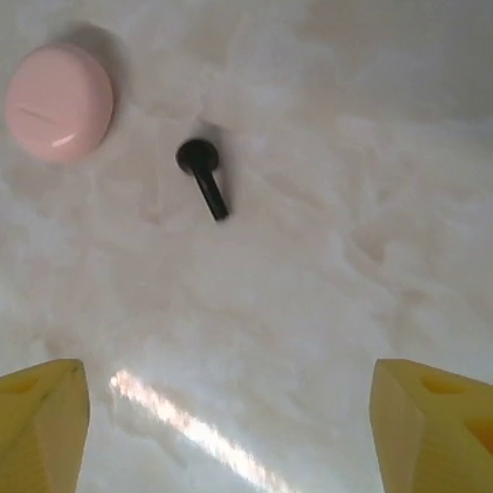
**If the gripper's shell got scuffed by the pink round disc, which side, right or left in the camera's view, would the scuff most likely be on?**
left

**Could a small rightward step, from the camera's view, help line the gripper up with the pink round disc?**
no

